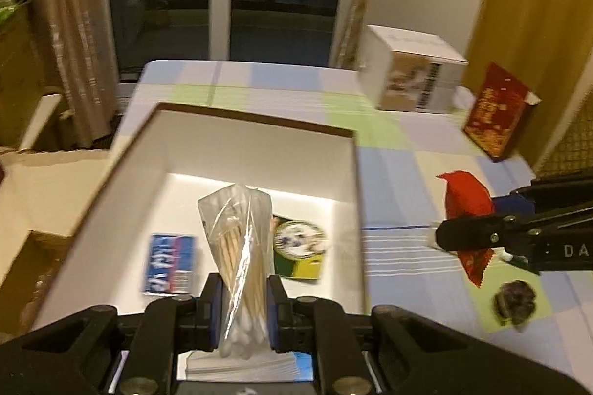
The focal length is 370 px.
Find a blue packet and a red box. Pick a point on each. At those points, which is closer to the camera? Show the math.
Blue packet: at (170, 262), depth ≈ 37.7 cm
Red box: at (496, 117), depth ≈ 56.4 cm
Compare the depths: 37.7 < 56.4
Closer to the camera: blue packet
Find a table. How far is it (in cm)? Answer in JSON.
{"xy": [406, 171], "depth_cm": 55.7}
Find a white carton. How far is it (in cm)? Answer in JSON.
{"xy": [413, 76], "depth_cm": 62.8}
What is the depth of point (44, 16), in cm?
126.0
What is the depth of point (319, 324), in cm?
8.9
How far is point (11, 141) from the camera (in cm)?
100.0
